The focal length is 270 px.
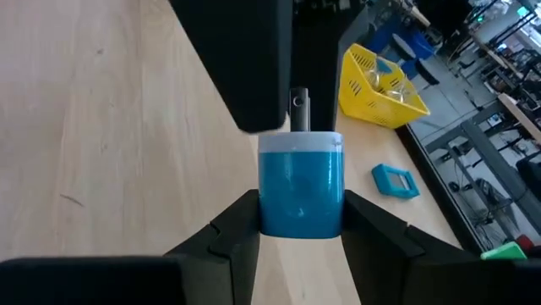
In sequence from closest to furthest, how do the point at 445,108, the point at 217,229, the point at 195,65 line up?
the point at 217,229 < the point at 195,65 < the point at 445,108

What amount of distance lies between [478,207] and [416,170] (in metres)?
2.652

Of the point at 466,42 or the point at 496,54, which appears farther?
the point at 466,42

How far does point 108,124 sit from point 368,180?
10.85 inches

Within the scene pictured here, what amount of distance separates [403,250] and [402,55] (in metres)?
0.382

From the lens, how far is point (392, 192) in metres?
0.331

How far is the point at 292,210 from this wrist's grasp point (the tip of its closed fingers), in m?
0.020

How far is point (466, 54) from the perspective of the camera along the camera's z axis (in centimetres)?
433.3

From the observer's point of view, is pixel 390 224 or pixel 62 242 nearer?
pixel 390 224

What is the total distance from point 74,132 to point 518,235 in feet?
9.360

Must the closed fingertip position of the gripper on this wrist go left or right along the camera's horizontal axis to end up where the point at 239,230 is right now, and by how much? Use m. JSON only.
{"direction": "left", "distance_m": 0.019}

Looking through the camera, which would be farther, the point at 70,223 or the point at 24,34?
the point at 24,34

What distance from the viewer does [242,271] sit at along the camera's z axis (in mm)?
72

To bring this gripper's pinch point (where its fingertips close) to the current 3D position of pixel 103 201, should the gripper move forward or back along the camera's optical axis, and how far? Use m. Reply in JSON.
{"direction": "forward", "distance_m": 0.053}

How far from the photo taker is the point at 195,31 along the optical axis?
6.9cm

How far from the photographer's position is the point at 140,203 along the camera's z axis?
17.4cm

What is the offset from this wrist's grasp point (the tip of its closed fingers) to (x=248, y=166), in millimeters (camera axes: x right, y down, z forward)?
(-31, -7, 132)

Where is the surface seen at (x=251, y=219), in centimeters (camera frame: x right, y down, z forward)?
(-0.6, 2.0, 8.1)

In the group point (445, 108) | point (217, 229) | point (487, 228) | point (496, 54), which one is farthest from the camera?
point (496, 54)

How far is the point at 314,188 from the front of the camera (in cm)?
8.9

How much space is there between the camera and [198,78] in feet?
0.876

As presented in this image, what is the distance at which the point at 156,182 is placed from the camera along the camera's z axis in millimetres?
187

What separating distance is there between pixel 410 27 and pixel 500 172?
1.514 meters

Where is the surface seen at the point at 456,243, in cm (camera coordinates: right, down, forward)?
(24.5, 12.1, 36.5)

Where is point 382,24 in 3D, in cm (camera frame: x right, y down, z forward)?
(112.8, -131.9, 280.7)

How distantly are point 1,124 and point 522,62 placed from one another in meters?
5.176

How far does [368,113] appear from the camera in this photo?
39.0cm
